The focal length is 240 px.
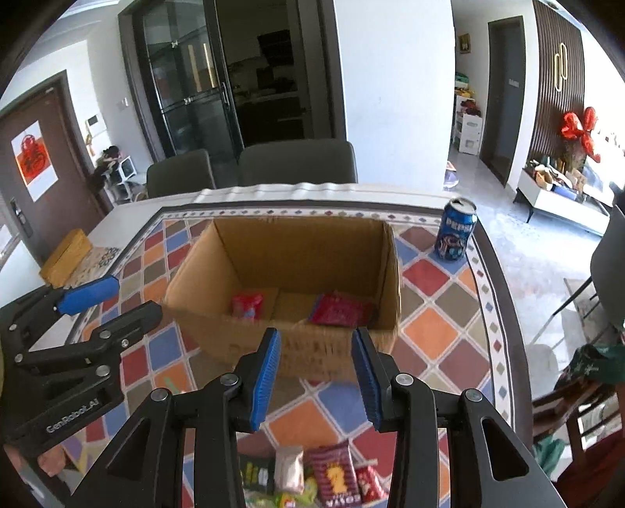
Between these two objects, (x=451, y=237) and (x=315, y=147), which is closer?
(x=451, y=237)

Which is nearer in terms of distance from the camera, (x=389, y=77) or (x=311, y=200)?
(x=311, y=200)

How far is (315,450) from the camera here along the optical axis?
20.3 centimetres

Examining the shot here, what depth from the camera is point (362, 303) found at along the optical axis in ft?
1.146

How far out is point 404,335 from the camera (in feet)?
1.047

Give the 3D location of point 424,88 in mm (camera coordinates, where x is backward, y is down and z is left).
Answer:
(-886, -924, -556)

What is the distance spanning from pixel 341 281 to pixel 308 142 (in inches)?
19.29

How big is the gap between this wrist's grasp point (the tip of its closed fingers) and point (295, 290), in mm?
253

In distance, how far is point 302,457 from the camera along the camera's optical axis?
0.646 ft

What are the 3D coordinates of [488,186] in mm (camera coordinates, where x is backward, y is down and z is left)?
(-1986, -877, -1846)

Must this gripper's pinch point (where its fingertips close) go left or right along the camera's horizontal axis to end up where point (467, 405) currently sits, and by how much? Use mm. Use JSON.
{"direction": "right", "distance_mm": 50}

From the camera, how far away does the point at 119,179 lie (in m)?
1.470

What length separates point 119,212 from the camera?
0.793m

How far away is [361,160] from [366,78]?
49.2cm

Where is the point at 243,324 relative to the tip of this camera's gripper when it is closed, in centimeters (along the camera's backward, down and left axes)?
(-5.9, 1.0, 6.1)

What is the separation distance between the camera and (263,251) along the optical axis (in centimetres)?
32.9

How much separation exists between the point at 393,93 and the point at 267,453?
1.418 metres

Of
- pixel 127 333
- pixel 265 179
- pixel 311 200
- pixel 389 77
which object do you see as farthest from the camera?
pixel 389 77

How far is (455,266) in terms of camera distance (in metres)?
0.391

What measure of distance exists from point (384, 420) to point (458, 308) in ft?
1.108

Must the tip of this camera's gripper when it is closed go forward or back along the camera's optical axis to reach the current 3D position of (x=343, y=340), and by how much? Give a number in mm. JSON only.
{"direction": "forward", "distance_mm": 46}

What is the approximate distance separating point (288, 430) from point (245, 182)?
686 millimetres

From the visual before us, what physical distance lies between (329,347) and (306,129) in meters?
1.645

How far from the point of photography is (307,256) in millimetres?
319

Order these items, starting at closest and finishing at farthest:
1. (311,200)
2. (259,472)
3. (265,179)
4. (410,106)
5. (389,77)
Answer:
1. (259,472)
2. (311,200)
3. (265,179)
4. (389,77)
5. (410,106)

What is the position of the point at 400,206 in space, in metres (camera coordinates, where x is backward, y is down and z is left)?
(-0.537, -0.148, -0.203)

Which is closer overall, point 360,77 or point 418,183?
point 360,77
